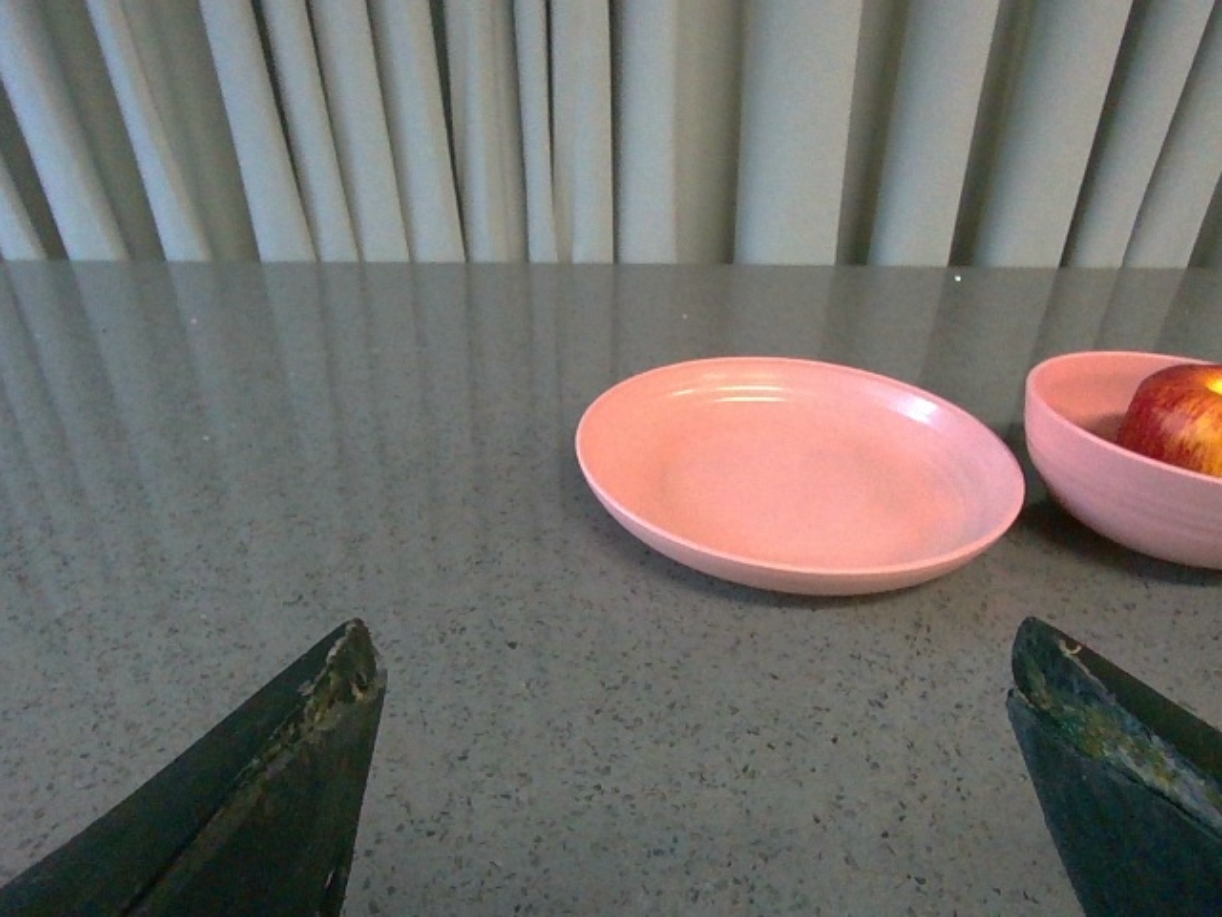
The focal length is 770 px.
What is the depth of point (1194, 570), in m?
0.310
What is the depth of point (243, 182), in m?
0.701
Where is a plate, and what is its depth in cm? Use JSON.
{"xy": [802, 469], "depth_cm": 37.0}
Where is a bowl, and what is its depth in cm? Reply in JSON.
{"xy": [1127, 505], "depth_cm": 28.5}
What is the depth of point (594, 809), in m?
0.212
